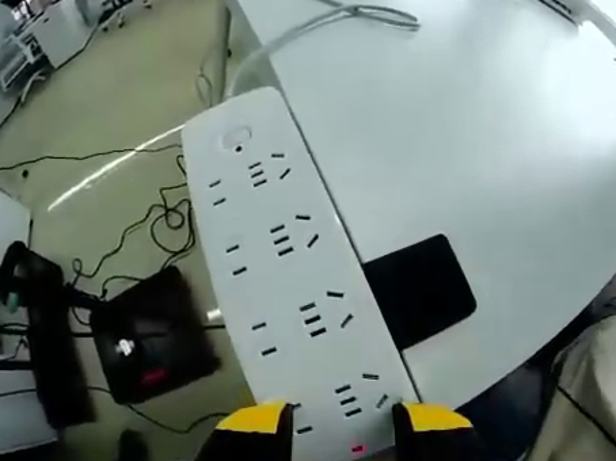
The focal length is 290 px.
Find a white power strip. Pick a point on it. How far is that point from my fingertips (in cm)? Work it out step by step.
Where the fingertips would meet: pixel (334, 381), depth ≈ 12.4 cm
White power strip: pixel (308, 332), depth ≈ 12.9 cm
Ahead = object depth - fingertip depth = 12.9 - 12.4 = 0.5 cm
Right of the fingertips ≈ -1.2 cm
Down from the fingertips ≈ -2.2 cm
Total distance = √(ahead² + right² + down²) = √(0.5² + (-1.2)² + (-2.2)²) = 2.6 cm
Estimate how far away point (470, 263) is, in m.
0.160
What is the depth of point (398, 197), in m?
0.165
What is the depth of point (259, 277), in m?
0.135
